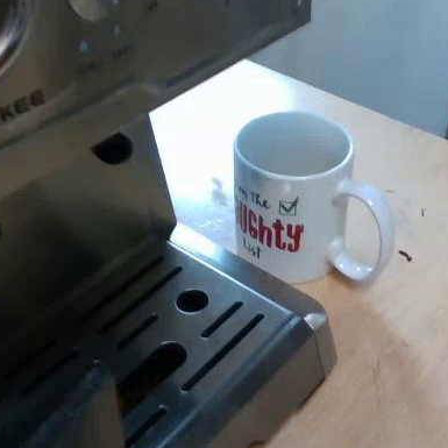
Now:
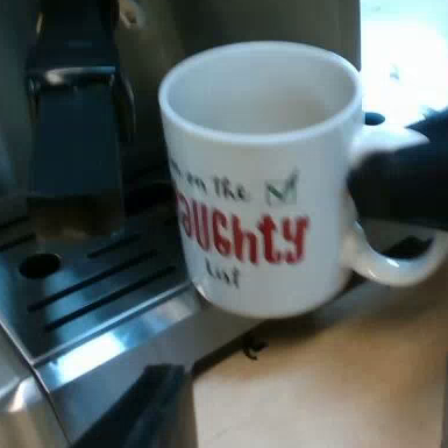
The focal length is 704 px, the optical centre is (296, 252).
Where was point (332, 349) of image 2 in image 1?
out of view
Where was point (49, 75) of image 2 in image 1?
out of view
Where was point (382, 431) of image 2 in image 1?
out of view
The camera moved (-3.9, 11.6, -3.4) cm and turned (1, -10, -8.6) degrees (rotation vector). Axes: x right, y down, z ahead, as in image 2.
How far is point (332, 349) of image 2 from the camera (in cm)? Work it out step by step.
Same point in image 1: out of view, so can't triangulate
Depth ≈ 37.5 cm
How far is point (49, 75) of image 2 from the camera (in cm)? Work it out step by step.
Same point in image 1: out of view, so can't triangulate
Depth ≈ 18.6 cm
